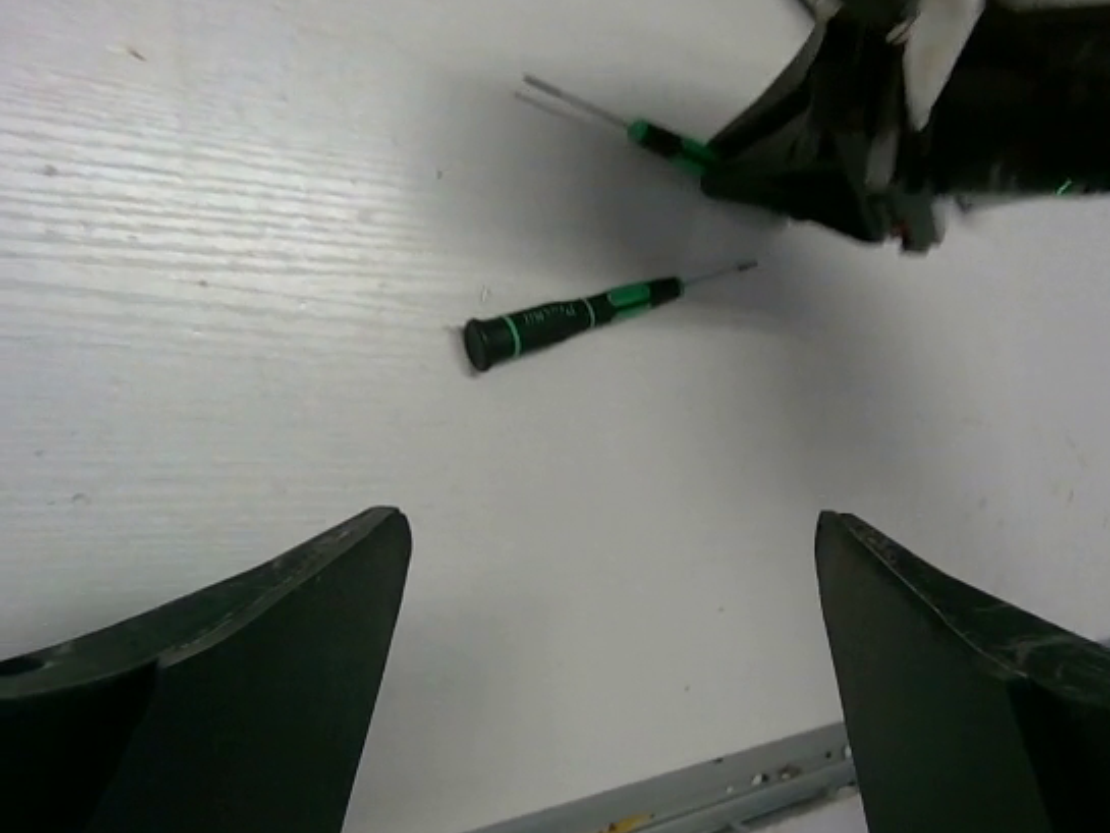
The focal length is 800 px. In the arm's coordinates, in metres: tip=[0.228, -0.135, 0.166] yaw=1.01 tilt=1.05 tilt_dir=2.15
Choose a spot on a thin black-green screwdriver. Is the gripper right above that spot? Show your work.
Thin black-green screwdriver: pixel (504, 339)
Going straight down, the gripper lands at: (362, 494)
Gap right in the image ≈ 0.044 m
Gap up in the image ≈ 0.055 m
Image right, in the arm's axes = (cos(yaw), sin(yaw)) = (cos(1.01), sin(1.01)) = (0.532, 0.847)
Image up, in the arm's axes = (-sin(yaw), cos(yaw)) = (-0.847, 0.532)
Move = gap right × image right + gap up × image up = 0.044 × (0.532, 0.847) + 0.055 × (-0.847, 0.532) = (-0.023, 0.067) m
Goal = tip + move = (0.228, -0.135) + (-0.023, 0.067) = (0.205, -0.068) m
Distance to move = √((-0.023)² + 0.067²) = 0.071 m
Lined up (within 0.02 m)? 0.071 ≥ 0.02, so no
